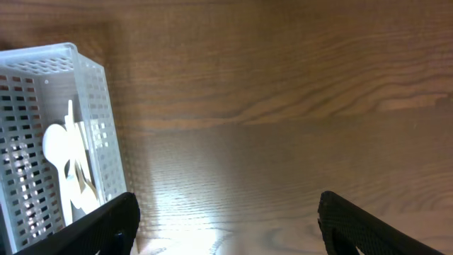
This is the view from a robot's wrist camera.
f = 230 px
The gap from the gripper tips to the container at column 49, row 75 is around 15 inches.
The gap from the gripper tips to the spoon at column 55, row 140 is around 14 inches.
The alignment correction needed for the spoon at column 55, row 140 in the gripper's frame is 10 inches to the left and 4 inches down.
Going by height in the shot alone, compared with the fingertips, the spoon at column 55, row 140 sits higher.
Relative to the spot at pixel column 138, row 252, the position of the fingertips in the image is higher.
